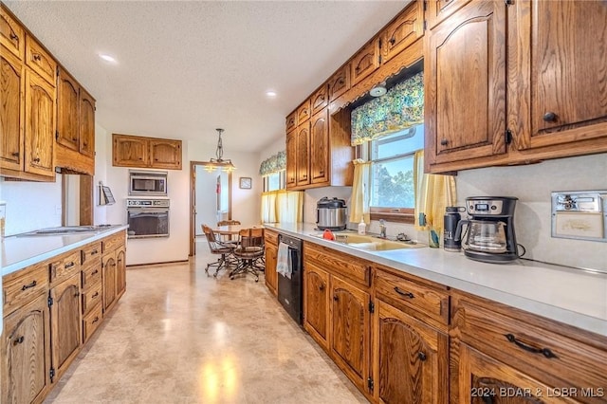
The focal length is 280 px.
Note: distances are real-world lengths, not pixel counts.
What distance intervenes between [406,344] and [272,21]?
84.3 inches

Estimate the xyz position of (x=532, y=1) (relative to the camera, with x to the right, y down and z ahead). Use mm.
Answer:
(908, -795, 1094)

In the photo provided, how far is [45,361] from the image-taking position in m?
1.64

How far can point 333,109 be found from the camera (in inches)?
106

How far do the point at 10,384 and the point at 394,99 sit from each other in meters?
2.80

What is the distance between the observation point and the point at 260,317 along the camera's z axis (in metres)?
2.92

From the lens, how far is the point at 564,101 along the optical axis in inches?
39.8

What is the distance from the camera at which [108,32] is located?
6.66 ft

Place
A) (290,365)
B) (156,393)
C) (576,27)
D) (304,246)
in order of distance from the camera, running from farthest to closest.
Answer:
(304,246) > (290,365) > (156,393) > (576,27)

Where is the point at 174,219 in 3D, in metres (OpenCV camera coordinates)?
(-2.53, 0.34, 5.39)

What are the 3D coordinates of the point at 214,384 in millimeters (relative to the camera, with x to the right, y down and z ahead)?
(-591, 1216, 1838)

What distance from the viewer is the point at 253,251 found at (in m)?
4.70

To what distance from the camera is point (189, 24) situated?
1.93m

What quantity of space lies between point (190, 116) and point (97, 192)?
1.95 metres

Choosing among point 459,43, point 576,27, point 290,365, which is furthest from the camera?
point 290,365

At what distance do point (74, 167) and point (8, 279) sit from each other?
191 cm

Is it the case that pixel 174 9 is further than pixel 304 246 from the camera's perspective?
No

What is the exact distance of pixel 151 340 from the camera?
95.0 inches

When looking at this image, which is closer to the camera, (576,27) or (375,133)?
(576,27)

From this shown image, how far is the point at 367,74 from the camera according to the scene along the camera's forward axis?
2.16 metres

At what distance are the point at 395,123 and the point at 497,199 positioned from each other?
1019 mm

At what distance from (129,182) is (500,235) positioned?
5.55 metres

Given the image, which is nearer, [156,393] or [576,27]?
[576,27]
